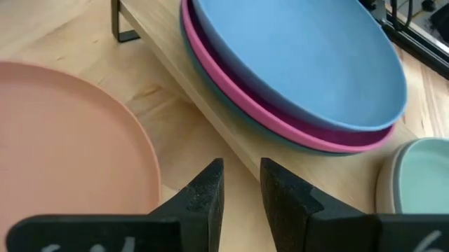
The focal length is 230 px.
<question>Must the jaws be moved left so they line up with the tan plate at (63, 140)? Write 1 for yes and 0 for no.</question>
<answer>1</answer>
<question>how far ahead along the gripper direction is the tan plate at (63, 140)
Give it in centimeters.</question>
<answer>5.3 cm</answer>
